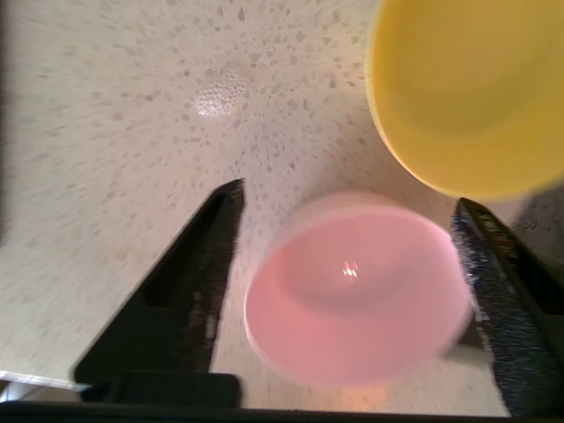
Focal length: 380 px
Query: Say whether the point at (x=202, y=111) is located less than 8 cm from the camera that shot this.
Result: No.
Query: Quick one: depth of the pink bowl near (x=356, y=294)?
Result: 24.4 cm.
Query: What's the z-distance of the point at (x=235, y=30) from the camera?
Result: 18.0 cm.
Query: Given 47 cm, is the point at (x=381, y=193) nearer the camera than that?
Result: Yes.
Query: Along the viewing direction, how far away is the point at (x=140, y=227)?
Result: 21.9 cm.
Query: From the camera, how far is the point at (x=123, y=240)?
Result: 22.1 cm.
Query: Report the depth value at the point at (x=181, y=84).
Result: 18.9 cm.
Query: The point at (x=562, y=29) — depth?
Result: 17.4 cm.
